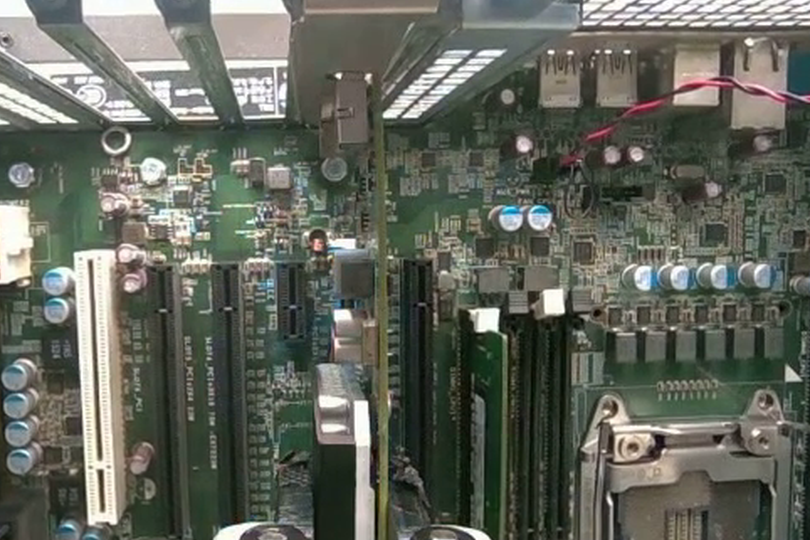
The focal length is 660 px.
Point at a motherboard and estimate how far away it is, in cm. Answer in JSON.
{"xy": [600, 315], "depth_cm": 22.3}
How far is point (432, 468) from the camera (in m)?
0.222
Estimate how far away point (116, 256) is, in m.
0.208
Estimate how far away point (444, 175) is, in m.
0.217
